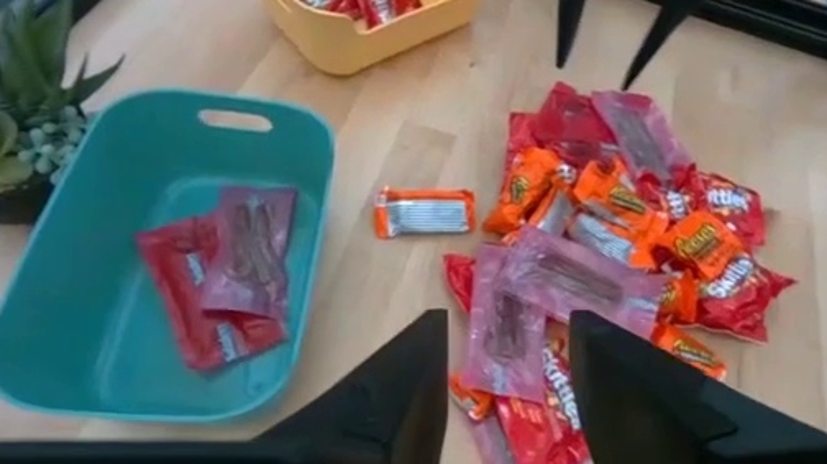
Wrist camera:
After a top-bottom mirror of this image, would the orange candy at (703, 245) sit in the right or left half?
right
Would the teal bowl at (82, 359) be in the half of this photo touching the neighbouring image if the neighbour went on the left?
yes
Would a gripper entering from the right border of the photo reach the teal bowl at (82, 359) sooner than one entering from the left border?
no
